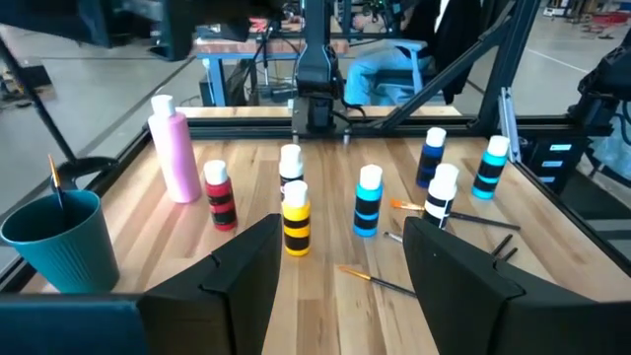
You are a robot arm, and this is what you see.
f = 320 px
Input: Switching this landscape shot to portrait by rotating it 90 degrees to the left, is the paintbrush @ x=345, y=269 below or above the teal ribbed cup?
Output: Above
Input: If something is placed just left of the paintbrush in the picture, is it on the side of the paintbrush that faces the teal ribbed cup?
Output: Yes
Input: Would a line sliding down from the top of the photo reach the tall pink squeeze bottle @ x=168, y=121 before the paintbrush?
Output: Yes
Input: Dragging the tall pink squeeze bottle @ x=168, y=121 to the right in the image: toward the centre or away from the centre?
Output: Toward the centre
